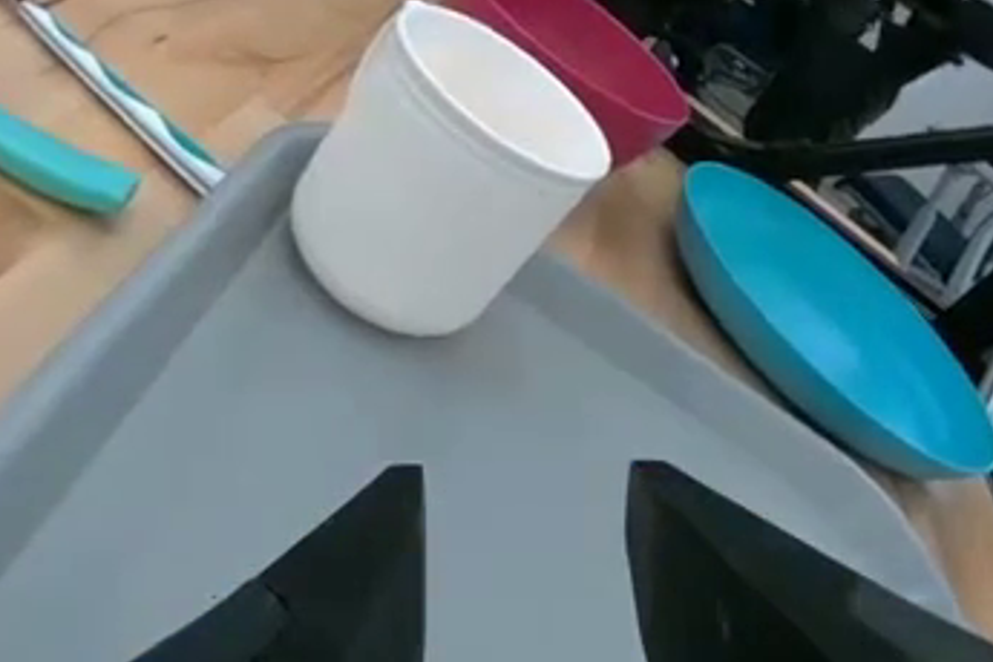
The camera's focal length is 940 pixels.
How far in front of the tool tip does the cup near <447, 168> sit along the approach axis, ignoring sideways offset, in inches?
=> Roughly 7.4 in
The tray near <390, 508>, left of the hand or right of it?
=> Left
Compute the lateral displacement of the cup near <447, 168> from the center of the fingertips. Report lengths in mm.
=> Left 12 mm
